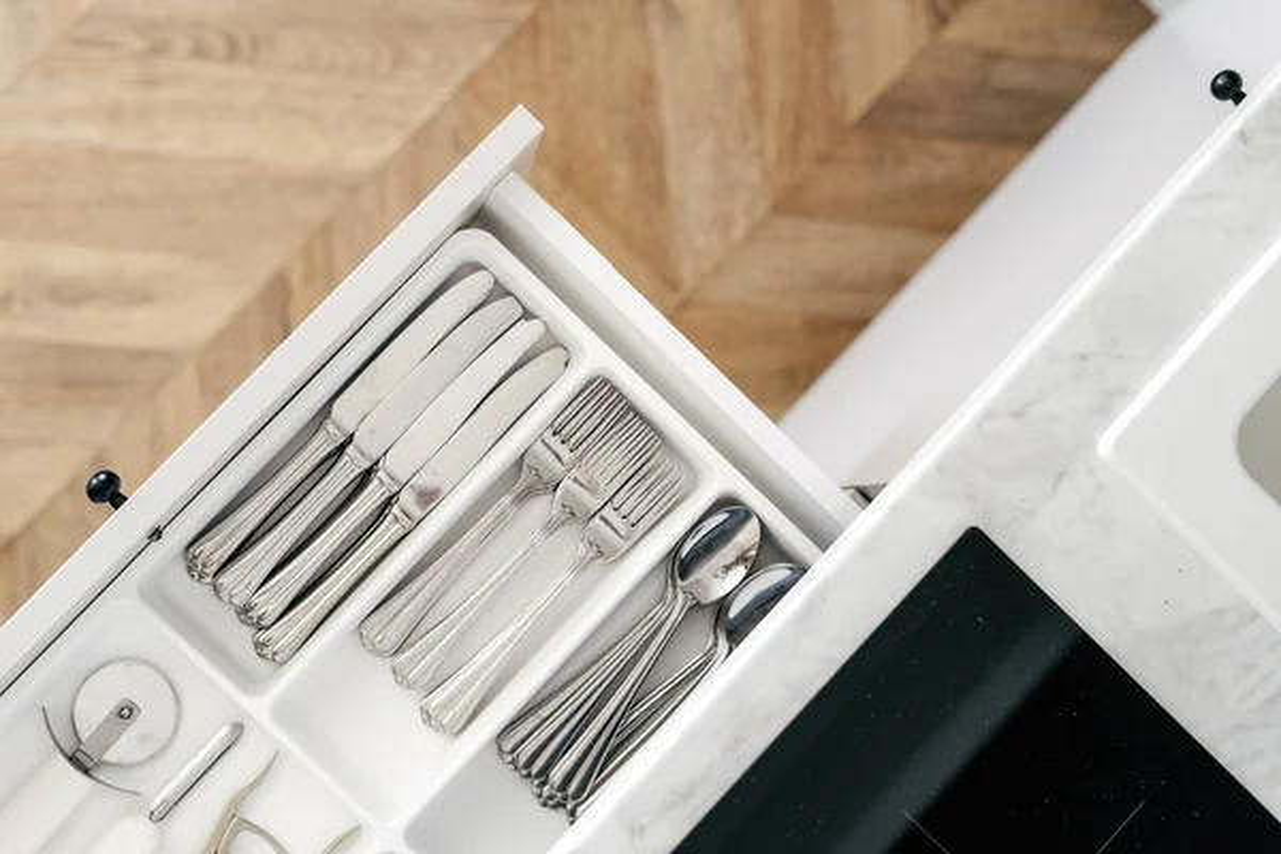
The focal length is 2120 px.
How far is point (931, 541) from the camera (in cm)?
100.4
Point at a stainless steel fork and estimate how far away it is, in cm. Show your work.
Pixel: (500, 513)
Endpoints: (368, 647), (615, 389)
Size in pixels = √((615 - 368)² + (647 - 389)²) = 357 px
Real size ≈ 19.1 cm
Depth = focal length × real size / size in pixels = 2120 × 19.1 / 357 = 113.4 cm
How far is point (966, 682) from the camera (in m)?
0.998
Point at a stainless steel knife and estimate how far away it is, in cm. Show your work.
Pixel: (413, 504)
Endpoints: (265, 658), (562, 349)
Size in pixels = √((562 - 265)² + (658 - 349)²) = 429 px
Real size ≈ 22.6 cm
Depth = focal length × real size / size in pixels = 2120 × 22.6 / 429 = 111.7 cm
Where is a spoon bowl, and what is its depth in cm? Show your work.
Pixel: (718, 554)
Endpoints: (688, 594), (750, 511)
Size in pixels = √((750 - 688)² + (594 - 511)²) = 104 px
Real size ≈ 5.5 cm
Depth = focal length × real size / size in pixels = 2120 × 5.5 / 104 = 112.1 cm
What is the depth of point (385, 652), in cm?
112.0
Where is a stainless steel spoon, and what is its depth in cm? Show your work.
Pixel: (697, 588)
Endpoints: (549, 805), (748, 509)
Size in pixels = √((748 - 549)² + (805 - 509)²) = 357 px
Real size ≈ 18.9 cm
Depth = focal length × real size / size in pixels = 2120 × 18.9 / 357 = 112.2 cm
